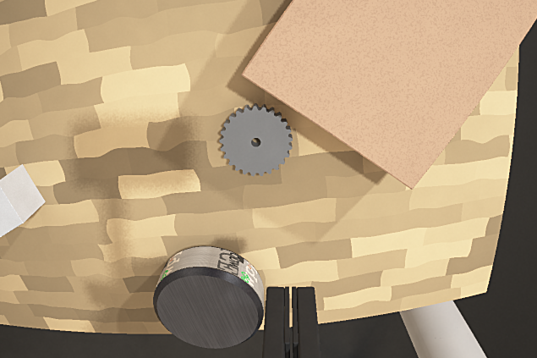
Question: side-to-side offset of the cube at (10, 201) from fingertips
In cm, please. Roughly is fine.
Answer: Just about 20 centimeters left.

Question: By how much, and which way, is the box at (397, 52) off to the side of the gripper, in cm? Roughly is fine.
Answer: It's 6 centimeters right.

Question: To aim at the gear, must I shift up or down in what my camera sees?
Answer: Should be up.

